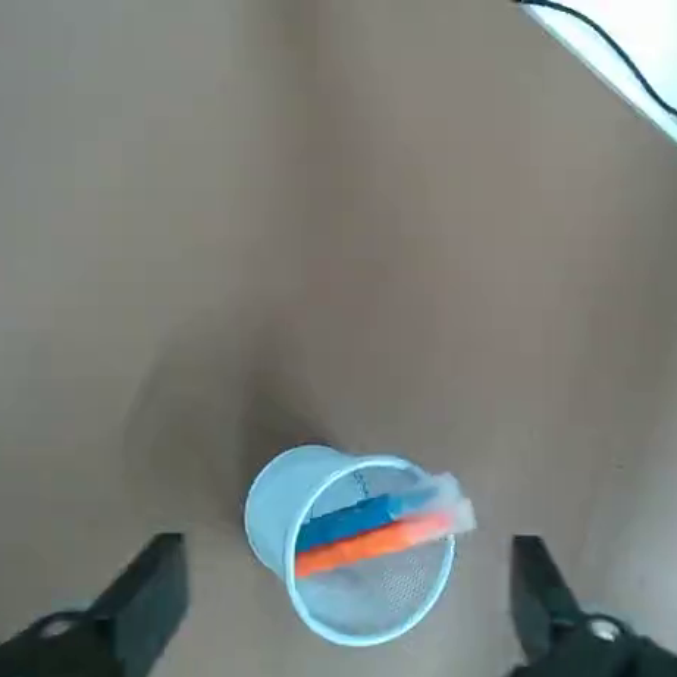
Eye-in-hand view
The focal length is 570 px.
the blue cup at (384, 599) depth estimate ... 12.2 inches.
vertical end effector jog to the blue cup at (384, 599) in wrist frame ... Down by 3.9 inches.
